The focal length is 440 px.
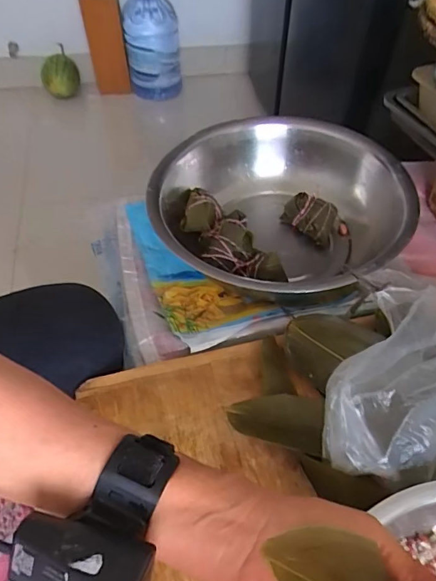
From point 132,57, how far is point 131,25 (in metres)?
0.157

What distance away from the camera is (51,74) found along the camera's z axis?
1.750 metres

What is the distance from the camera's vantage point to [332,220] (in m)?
0.700

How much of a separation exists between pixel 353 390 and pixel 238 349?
0.583 ft

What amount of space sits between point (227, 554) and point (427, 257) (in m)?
0.575

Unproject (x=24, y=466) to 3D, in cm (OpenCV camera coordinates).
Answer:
(-10.6, 9.7, 24.3)

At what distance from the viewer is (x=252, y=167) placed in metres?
0.797

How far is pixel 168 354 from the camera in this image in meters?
0.551

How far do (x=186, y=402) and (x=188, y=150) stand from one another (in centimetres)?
43.0

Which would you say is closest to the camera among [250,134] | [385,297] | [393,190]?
[385,297]

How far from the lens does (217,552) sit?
232 mm

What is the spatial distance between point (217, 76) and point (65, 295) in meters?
1.794

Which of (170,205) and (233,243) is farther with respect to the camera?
(170,205)

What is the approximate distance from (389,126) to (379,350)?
0.967 metres

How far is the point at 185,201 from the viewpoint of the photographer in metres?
0.729

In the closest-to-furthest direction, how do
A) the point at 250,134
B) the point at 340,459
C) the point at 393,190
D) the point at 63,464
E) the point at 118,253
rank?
the point at 63,464 → the point at 340,459 → the point at 393,190 → the point at 118,253 → the point at 250,134

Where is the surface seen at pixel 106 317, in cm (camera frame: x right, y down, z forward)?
(-13.6, 3.4, 54.4)

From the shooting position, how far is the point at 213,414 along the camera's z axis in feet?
1.599

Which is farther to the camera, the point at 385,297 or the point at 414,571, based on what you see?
the point at 385,297

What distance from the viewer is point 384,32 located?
1.041 m

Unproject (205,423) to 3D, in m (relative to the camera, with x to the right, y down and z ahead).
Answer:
(-0.014, 0.148, 0.482)

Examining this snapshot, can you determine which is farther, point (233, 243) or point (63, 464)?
point (233, 243)

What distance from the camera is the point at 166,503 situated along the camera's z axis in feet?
0.792
